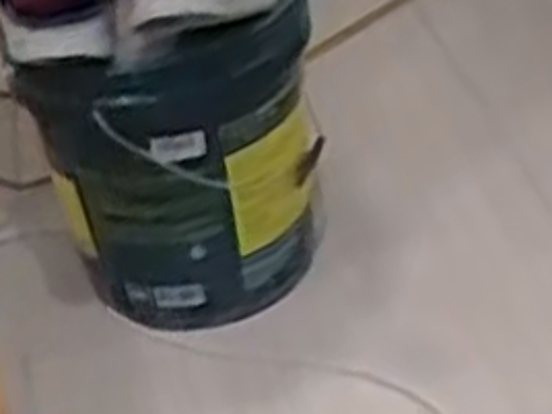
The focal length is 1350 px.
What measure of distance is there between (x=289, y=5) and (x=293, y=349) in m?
0.35

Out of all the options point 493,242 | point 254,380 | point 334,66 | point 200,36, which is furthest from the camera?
point 334,66

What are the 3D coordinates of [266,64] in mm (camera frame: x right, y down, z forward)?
(-9, -135, 1291)

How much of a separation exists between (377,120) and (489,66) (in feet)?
0.58

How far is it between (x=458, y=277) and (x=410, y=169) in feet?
0.58

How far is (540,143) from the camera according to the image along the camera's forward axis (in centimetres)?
163.0

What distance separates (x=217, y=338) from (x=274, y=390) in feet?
0.33

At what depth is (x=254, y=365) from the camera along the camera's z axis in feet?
4.50

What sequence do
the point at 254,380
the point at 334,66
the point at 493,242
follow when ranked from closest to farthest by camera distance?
the point at 254,380
the point at 493,242
the point at 334,66

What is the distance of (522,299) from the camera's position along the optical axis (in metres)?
1.44

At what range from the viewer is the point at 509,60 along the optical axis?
1739mm

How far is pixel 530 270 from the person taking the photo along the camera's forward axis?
1.48 metres

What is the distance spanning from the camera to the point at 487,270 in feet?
4.86

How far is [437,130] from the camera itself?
1.66 metres

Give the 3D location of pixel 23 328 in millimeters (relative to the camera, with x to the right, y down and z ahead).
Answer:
(-288, 139, 1532)

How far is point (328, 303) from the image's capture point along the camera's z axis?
56.79 inches

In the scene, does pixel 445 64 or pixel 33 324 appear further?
pixel 445 64

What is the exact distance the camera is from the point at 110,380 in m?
1.34

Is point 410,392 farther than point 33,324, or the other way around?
point 33,324

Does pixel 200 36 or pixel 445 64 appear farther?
pixel 445 64

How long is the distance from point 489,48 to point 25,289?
67.2 cm

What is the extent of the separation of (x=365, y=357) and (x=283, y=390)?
10.4 cm

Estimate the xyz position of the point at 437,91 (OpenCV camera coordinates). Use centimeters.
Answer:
(20.4, -14.5, 172.1)
